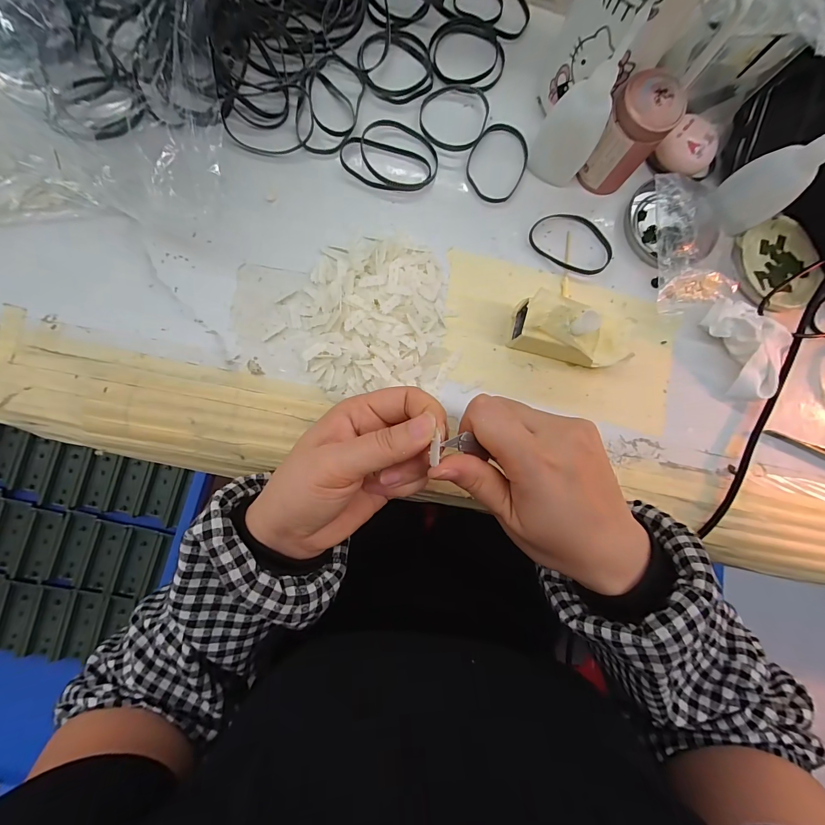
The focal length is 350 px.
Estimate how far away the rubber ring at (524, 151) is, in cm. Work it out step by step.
Edges: (497, 122), (496, 204)
Real span: about 6.8 cm
Span in the image = sqrt((497 - 496)^2 + (204 - 122)^2) = 82 px
Distance = focal length * real span / span in the image = 350 * 6.8 / 82 = 29.0 cm
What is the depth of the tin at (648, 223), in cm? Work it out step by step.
Edges: (624, 227), (717, 227)
Real span: about 7.8 cm
Span in the image = 717 - 624 = 93 px
Distance = focal length * real span / span in the image = 350 * 7.8 / 93 = 29.4 cm
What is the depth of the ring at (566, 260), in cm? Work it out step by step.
Edges: (536, 221), (609, 263)
Real span: about 7.0 cm
Span in the image = sqrt((609 - 536)^2 + (263 - 221)^2) = 84 px
Distance = focal length * real span / span in the image = 350 * 7.0 / 84 = 29.2 cm
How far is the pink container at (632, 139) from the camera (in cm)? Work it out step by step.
Edges: (675, 78), (579, 182)
Real span: about 10.9 cm
Span in the image = sqrt((675 - 579)^2 + (182 - 78)^2) = 142 px
Distance = focal length * real span / span in the image = 350 * 10.9 / 142 = 26.9 cm
